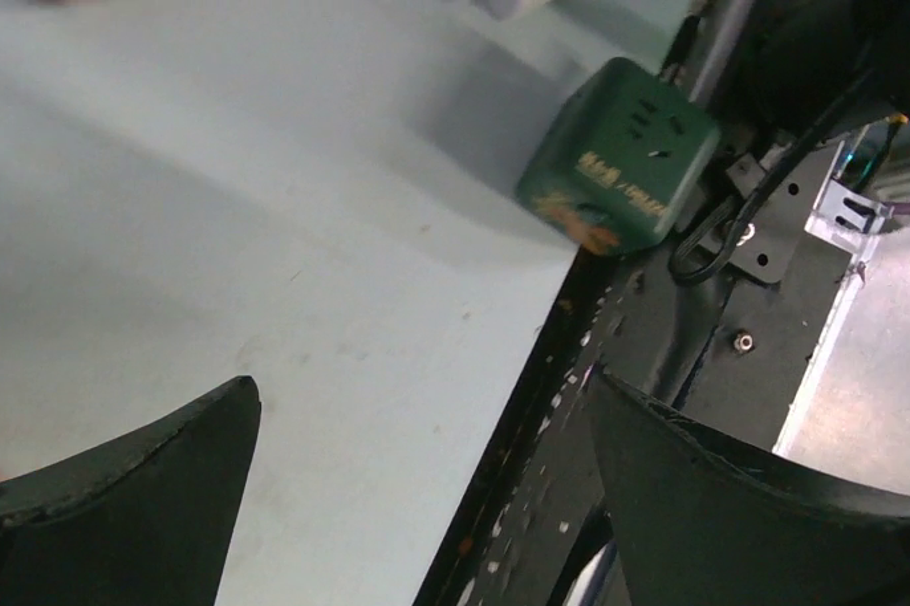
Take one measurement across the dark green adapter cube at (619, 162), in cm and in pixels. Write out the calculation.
Physical size ≈ 7.4 cm
Opposite edges: (572, 238), (668, 85)
Size in pixels = sqrt((668 - 572)^2 + (238 - 85)^2) = 181 px
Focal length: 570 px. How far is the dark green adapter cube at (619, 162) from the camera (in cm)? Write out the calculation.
Distance = focal length * physical size / size in pixels = 570 * 7.4 / 181 = 23.3 cm
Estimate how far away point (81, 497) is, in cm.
7.5
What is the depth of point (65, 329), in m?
0.238
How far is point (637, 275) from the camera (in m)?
0.281
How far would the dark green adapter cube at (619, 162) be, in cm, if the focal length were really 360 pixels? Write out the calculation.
Distance = focal length * physical size / size in pixels = 360 * 7.4 / 181 = 14.7 cm
